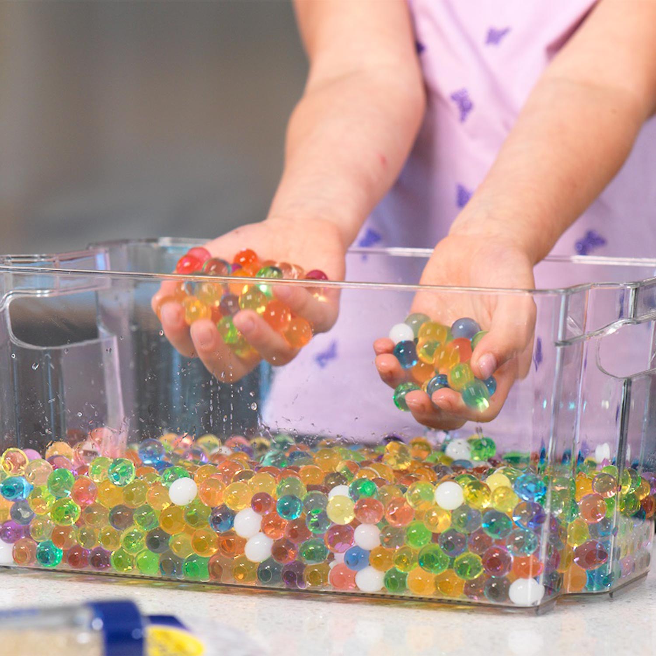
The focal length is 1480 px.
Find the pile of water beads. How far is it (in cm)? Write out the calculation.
Location: (239, 296)
Edges: (175, 272), (309, 323)
Size in pixels = sqrt((309 - 175)**2 + (323 - 272)**2) = 143 px
Physical size ~ 6.3 cm
Distance from the camera = focal length * physical size / size in pixels = 1480 * 6.3 / 143 = 65.2 cm
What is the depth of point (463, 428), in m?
0.630
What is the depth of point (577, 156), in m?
0.819
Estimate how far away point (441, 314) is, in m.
0.631
